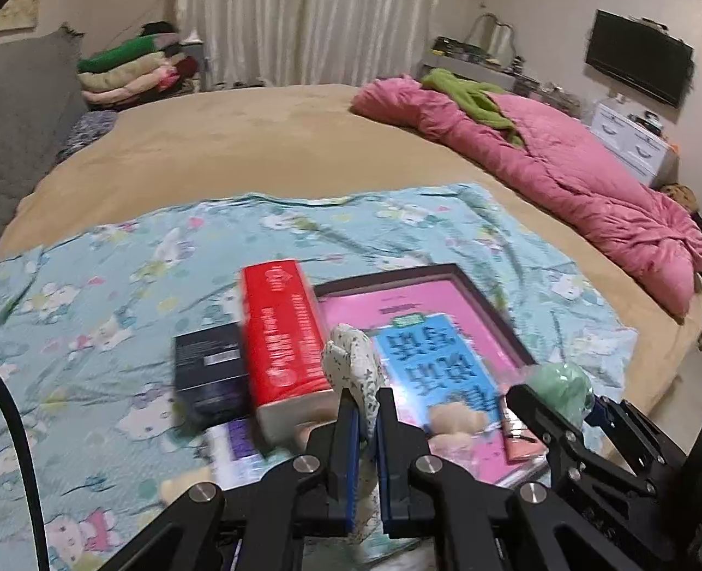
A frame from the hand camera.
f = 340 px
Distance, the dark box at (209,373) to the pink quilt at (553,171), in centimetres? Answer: approx 93.8 cm
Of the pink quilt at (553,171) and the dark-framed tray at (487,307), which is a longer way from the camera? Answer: My answer is the pink quilt.
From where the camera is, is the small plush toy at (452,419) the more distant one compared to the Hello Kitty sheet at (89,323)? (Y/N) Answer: N
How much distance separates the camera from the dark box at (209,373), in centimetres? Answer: Roughly 28.0 cm from the viewpoint.
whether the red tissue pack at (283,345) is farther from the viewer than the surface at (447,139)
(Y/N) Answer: N
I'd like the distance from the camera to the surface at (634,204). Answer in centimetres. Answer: Close to 70.6 cm.
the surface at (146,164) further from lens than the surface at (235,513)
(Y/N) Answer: Y
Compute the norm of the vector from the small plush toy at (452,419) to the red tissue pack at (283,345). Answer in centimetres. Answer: About 16.9 cm.
